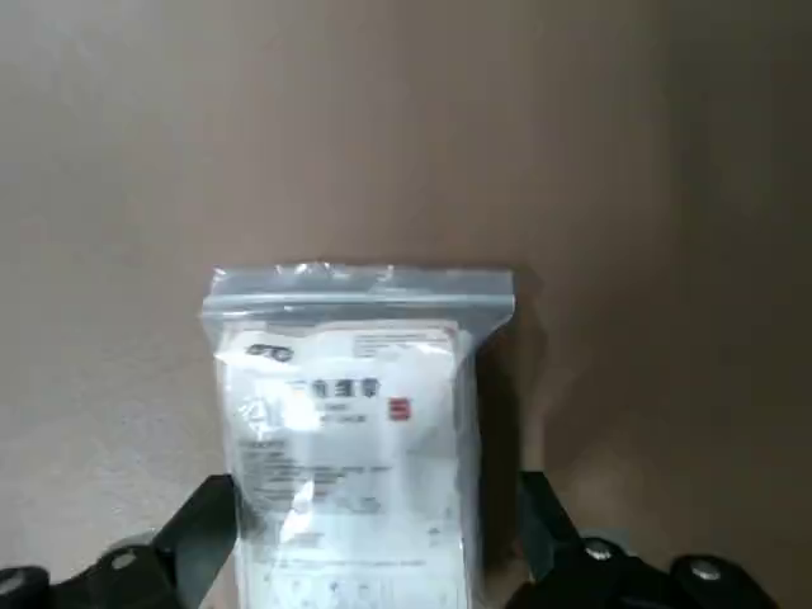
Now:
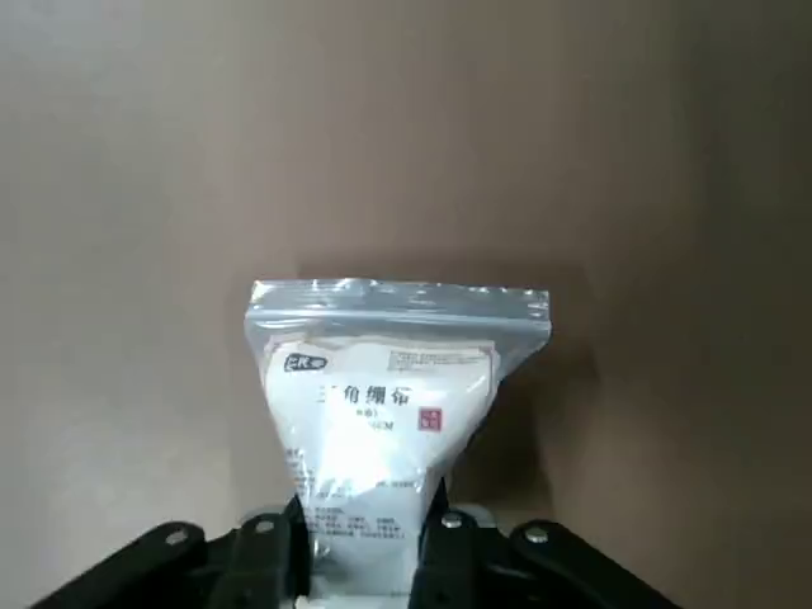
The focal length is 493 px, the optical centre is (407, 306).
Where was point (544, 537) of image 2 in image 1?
on the gripper
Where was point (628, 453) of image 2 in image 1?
[581, 450]
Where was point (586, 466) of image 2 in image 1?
[534, 463]
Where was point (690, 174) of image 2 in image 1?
[655, 141]
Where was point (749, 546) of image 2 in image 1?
[709, 551]
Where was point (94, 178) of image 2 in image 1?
out of view
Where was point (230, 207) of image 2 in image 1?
[141, 170]
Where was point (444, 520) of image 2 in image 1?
on the gripper
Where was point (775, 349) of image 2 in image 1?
[744, 338]
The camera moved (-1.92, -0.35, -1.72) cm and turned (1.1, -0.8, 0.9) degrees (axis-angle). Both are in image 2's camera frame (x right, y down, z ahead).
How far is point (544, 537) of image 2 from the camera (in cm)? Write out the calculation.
Same point in image 1: it moves with the camera, so can't triangulate
Depth by eye ≈ 10.0 cm
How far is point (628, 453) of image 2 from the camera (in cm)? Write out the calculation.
Same point in image 1: (581, 450)
Lens distortion: small
Corrected for the turn = (581, 450) rotated by (-1.1, 0.8, -0.9) degrees = (592, 458)
Shift in x = 592 − 628 = -36 px
Pixels from centre = 592 − 407 = 185 px
Depth = (focal length × move right − pixels from centre × move ahead) / shift = (493 × (-1.92) − 185 × (-1.72)) / (-36) = (-946.56 − (-318.2)) / (-36) = -628.36 / (-36) = 17.5 cm
